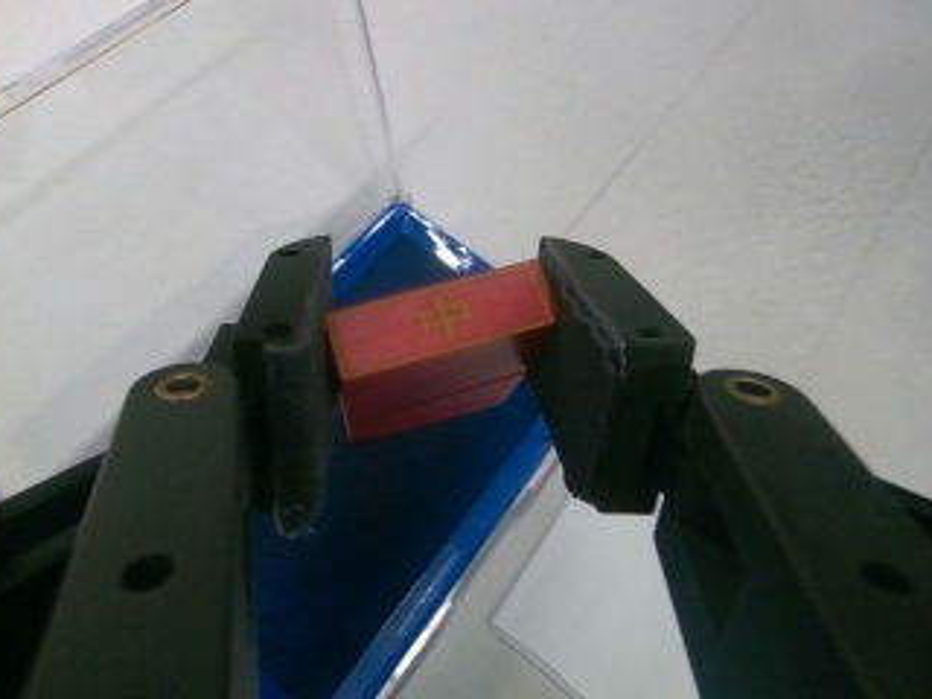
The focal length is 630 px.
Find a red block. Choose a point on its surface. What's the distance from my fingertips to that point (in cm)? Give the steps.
Where the fingertips would meet: pixel (418, 322), depth ≈ 10.8 cm
Red block: pixel (435, 345), depth ≈ 9.8 cm
Ahead = object depth - fingertip depth = 9.8 - 10.8 = -1.0 cm
Right of the fingertips ≈ 0.2 cm
Down from the fingertips ≈ 0.4 cm
Total distance = √(ahead² + right² + down²) = √((-1.0)² + 0.2² + 0.4²) = 1.1 cm
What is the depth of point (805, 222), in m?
0.239
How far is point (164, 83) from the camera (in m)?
0.232
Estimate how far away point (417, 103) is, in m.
0.242
